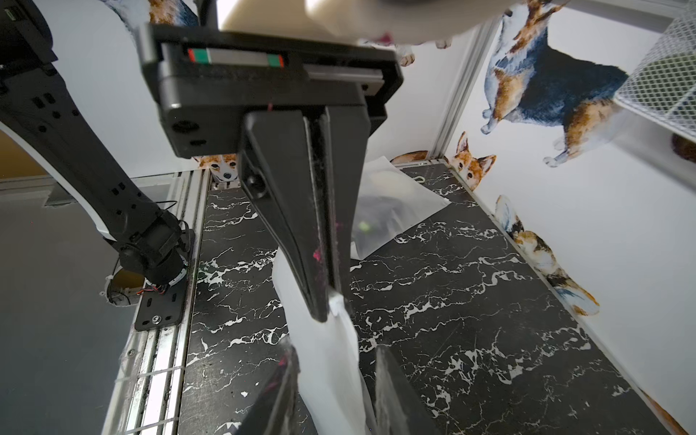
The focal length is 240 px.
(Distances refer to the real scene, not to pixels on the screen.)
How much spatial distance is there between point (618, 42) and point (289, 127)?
1.993 feet

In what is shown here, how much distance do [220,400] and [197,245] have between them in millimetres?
289

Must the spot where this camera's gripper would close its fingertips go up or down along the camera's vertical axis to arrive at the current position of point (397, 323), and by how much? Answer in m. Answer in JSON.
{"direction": "down", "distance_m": 0.124}

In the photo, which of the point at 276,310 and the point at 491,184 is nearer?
the point at 276,310

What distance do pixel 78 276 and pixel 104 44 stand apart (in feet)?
1.374

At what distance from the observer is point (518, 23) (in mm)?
532

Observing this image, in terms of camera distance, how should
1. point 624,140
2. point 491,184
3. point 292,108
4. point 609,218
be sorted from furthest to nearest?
point 491,184 → point 609,218 → point 624,140 → point 292,108

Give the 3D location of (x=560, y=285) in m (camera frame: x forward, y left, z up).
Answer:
(0.518, -0.476, -0.129)

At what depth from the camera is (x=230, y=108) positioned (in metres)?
0.075

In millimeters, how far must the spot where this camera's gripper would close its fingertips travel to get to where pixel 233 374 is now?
369

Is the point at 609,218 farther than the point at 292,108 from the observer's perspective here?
Yes

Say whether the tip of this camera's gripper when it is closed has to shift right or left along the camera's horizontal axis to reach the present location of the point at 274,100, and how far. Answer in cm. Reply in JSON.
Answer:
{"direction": "left", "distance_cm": 2.1}

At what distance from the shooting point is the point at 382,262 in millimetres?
527

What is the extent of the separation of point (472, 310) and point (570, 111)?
0.399 m

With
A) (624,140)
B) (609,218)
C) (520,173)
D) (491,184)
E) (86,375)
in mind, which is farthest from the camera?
(491,184)

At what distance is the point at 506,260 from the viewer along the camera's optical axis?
1.807 feet

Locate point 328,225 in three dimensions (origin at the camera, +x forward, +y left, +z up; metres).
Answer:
(0.090, 0.004, -0.002)

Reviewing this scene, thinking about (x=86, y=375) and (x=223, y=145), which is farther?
(x=86, y=375)

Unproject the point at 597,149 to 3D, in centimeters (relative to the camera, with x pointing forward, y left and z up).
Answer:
(43.1, -46.1, 11.8)

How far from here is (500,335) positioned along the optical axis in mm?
442

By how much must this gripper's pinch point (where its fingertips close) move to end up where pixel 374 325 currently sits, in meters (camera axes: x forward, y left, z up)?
(0.343, -0.065, -0.126)

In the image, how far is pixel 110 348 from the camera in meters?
0.390

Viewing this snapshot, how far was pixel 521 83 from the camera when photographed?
1.782 ft

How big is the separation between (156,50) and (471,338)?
1.729ft

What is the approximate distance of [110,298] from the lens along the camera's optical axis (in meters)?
0.417

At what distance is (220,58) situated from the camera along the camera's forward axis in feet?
0.245

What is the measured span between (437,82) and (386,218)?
40.1 centimetres
